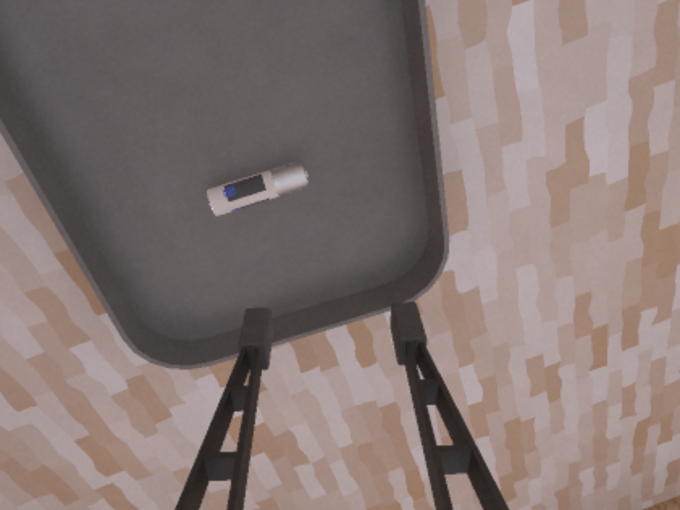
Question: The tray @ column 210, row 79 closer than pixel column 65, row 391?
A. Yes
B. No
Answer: A.

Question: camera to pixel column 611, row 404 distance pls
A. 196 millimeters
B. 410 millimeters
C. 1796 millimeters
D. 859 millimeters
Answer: B.

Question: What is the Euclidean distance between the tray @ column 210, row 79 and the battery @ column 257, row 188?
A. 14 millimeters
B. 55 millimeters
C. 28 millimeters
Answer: B.

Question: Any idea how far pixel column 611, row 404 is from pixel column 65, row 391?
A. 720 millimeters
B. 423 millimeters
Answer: B.

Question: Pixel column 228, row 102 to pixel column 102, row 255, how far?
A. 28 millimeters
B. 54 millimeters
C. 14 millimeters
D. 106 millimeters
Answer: D.

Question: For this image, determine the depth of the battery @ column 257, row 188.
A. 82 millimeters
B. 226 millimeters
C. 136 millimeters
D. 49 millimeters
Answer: B.

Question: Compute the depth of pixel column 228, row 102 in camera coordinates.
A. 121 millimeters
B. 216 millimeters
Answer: B.

